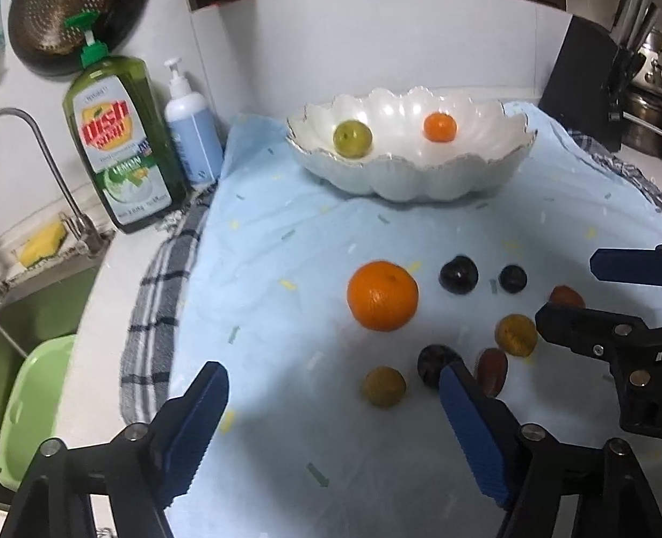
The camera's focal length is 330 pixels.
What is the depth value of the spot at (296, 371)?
19.3cm
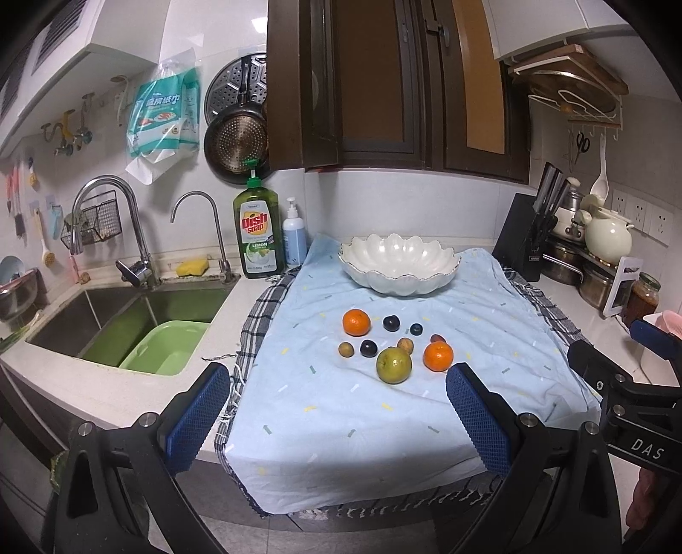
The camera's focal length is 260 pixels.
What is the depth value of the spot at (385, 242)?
70.2cm
